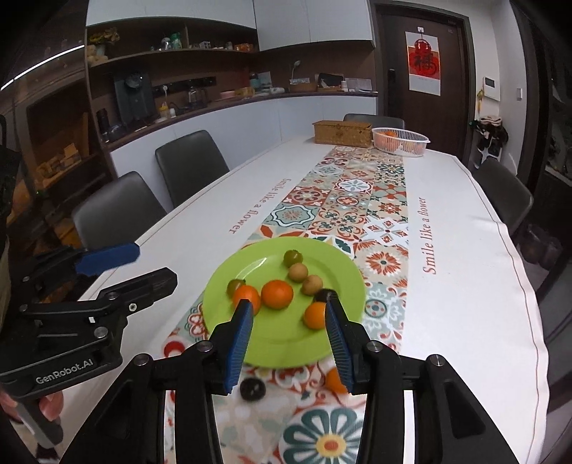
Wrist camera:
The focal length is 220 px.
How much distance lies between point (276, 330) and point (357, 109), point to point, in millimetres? 1892 mm.
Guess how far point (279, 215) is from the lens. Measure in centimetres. 47.5 cm.
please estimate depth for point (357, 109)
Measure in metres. 1.542 m.
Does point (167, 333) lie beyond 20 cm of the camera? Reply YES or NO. YES.
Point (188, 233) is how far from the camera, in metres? 0.461 m.
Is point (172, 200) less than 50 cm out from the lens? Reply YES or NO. NO.
